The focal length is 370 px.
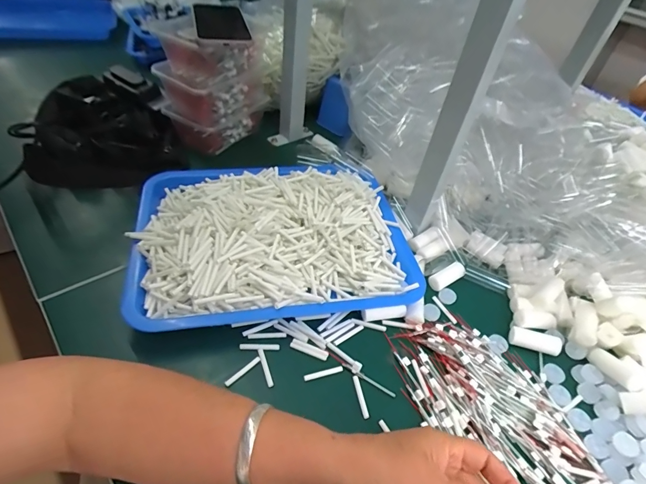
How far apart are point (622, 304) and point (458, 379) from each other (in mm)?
198

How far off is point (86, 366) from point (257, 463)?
0.485ft

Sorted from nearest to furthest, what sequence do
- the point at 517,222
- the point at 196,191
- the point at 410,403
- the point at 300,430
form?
the point at 300,430 < the point at 410,403 < the point at 196,191 < the point at 517,222

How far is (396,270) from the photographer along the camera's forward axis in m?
0.456

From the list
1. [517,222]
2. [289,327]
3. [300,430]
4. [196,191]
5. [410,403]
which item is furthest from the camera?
[517,222]

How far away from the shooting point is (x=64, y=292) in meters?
0.395

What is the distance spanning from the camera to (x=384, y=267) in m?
0.456

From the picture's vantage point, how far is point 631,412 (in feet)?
1.196

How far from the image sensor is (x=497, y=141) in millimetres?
530

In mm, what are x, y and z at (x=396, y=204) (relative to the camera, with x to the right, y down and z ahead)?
(105, -53, 532)

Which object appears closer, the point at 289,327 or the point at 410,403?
the point at 410,403

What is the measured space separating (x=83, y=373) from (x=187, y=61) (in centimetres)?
42.0

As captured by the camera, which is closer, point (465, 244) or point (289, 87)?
point (465, 244)

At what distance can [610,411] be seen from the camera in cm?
37.2

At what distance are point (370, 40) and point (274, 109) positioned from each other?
0.194 meters

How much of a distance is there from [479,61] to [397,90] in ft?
0.620

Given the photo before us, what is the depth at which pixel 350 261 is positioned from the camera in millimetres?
459

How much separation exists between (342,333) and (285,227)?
0.149 m

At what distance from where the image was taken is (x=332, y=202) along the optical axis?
491 millimetres

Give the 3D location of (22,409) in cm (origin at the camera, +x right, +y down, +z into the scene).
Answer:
(-18.9, 10.5, 23.3)

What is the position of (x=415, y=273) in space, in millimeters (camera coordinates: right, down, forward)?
(112, 38, 450)

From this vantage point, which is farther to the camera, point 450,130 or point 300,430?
point 450,130

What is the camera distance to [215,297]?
0.373m
